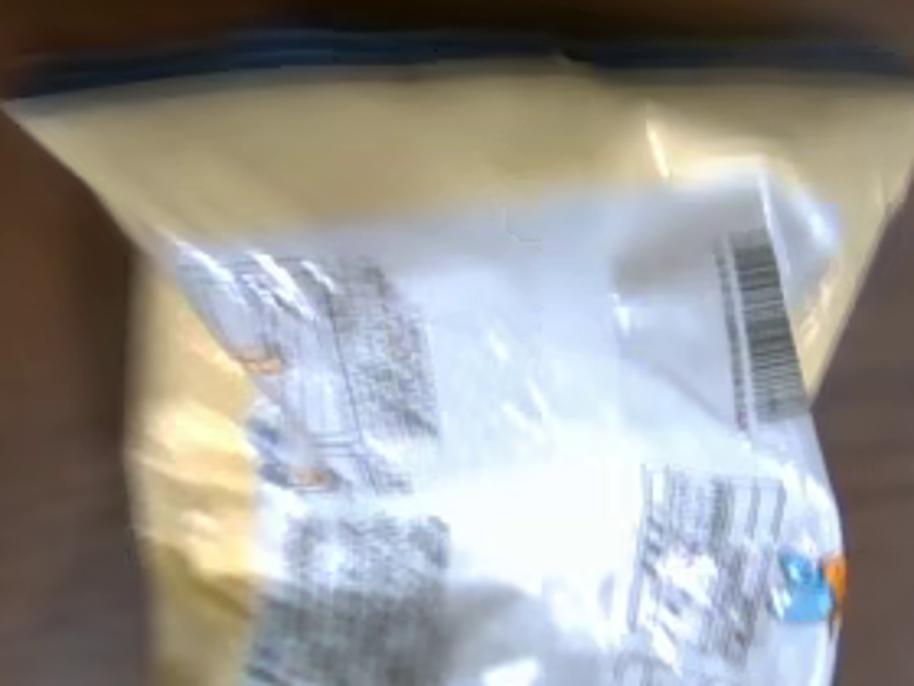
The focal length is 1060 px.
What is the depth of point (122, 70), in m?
0.19
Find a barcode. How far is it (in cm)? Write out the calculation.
Location: (772, 403)
Edge pixels: (756, 235), (774, 421)
Span in pixels = √((774 - 756)² + (421 - 235)²) = 187 px
Physical span ≈ 2.8 cm
Depth = focal length · physical span / span in pixels = 1060 · 2.8 / 187 = 15.9 cm
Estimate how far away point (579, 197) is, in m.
0.15
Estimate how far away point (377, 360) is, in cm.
16.1
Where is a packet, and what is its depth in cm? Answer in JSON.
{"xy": [510, 243], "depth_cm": 15.3}
